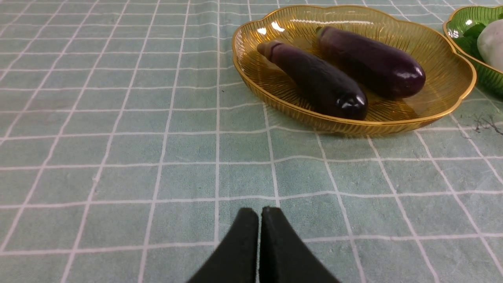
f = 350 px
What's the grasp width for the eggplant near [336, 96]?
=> 4.0 cm
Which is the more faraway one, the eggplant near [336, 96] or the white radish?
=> the white radish
